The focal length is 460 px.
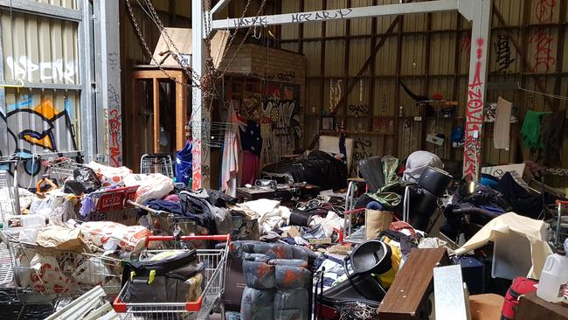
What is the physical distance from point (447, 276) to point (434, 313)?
265 millimetres

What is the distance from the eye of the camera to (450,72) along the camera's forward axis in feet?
39.9

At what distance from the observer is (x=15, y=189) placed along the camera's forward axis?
500cm

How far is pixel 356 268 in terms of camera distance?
3.83m

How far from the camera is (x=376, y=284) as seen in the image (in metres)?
3.62

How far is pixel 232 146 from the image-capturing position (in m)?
8.99

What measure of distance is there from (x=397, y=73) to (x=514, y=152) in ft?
12.0

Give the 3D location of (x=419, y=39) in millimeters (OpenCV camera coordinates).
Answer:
(3681, -3276, 12547)

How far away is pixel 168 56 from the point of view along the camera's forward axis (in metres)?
9.12

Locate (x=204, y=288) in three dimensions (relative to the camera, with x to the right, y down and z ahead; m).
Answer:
(-0.54, 0.87, 3.12)

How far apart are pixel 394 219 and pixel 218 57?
5638mm

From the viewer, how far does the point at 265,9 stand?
47.5 feet

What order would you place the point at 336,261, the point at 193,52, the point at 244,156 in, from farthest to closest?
the point at 244,156
the point at 193,52
the point at 336,261

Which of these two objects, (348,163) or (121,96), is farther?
(348,163)

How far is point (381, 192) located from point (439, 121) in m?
7.56

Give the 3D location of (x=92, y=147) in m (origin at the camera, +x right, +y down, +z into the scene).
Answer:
(-3.38, -0.22, 8.12)

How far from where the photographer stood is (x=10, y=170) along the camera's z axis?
23.0 ft

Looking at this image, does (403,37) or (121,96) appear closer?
(121,96)

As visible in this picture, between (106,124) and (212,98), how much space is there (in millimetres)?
1959

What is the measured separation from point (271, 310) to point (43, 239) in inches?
73.6

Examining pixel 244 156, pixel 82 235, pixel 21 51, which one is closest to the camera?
pixel 82 235

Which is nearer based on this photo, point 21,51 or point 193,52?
point 21,51

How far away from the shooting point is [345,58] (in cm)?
1366
